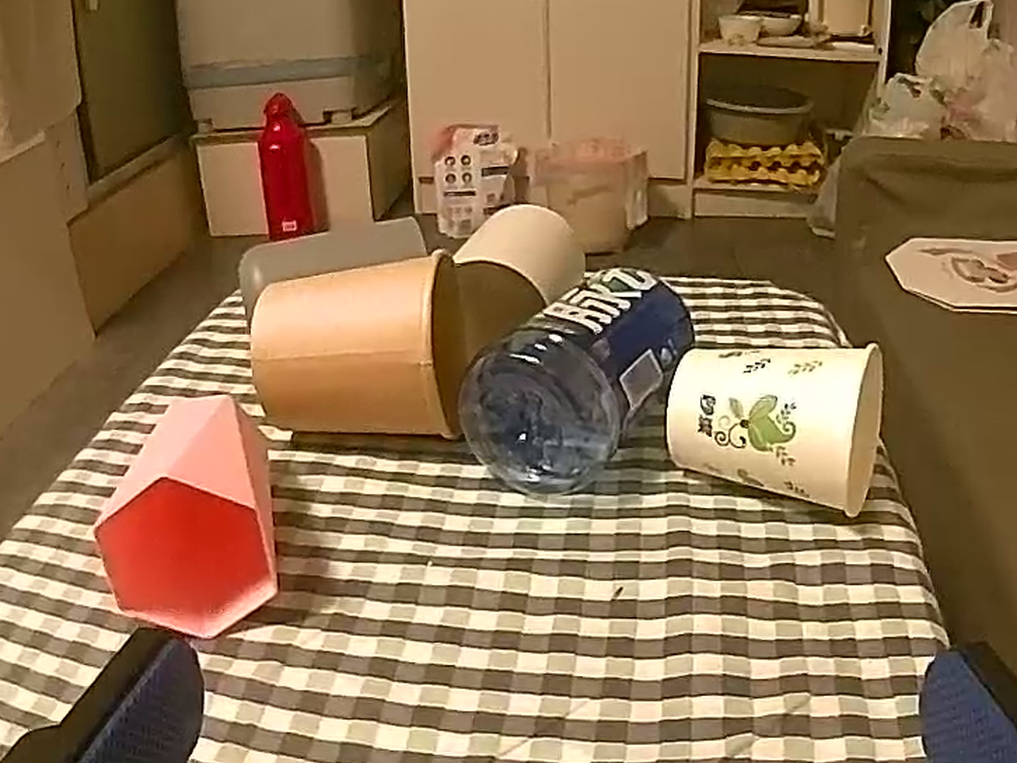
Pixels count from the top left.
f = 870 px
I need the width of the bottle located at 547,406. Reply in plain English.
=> That'd be about 6.0 cm.
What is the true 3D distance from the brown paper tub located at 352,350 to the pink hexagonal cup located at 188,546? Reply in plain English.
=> Roughly 11.8 cm in a straight line.
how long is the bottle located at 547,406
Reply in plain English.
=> About 11.9 cm, I think.
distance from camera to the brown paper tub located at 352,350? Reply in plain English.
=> It's 36.5 cm away.
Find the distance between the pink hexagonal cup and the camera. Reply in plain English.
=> Close to 28.1 cm.
